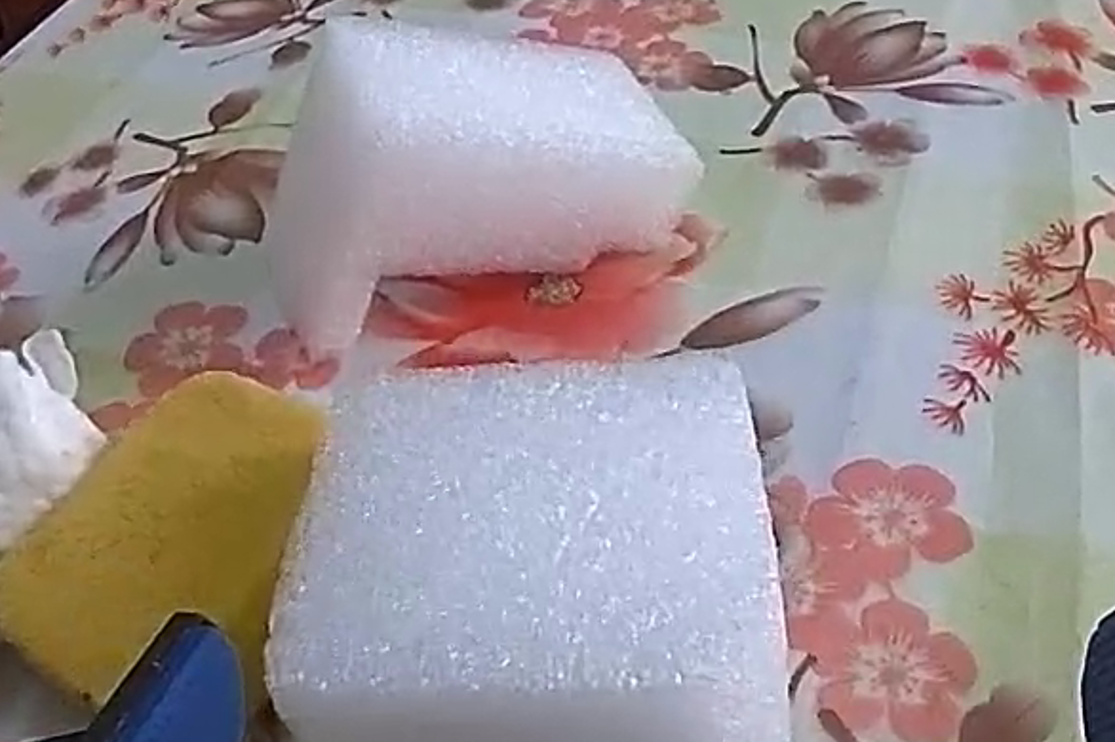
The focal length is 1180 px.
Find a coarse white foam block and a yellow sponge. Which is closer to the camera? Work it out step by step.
Coarse white foam block: pixel (526, 638), depth ≈ 14.5 cm
Yellow sponge: pixel (177, 518), depth ≈ 18.8 cm
Depths: 14.5 < 18.8
Closer: coarse white foam block
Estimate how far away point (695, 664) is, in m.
0.14
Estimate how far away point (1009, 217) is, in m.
0.28
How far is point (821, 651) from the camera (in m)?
0.20
